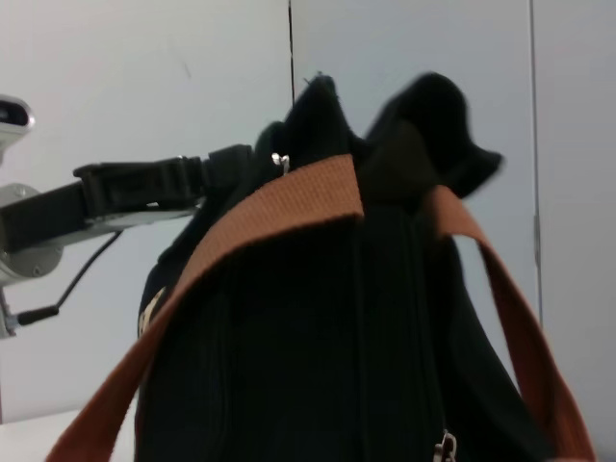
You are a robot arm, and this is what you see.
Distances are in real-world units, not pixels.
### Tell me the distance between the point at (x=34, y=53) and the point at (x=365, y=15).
38 centimeters

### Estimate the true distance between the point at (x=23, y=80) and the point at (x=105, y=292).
26 centimeters

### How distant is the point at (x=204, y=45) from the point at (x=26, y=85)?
22 centimeters

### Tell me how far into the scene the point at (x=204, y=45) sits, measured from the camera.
75 centimeters

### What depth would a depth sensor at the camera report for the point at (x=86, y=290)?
72 centimeters

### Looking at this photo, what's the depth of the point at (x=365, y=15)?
69 centimeters

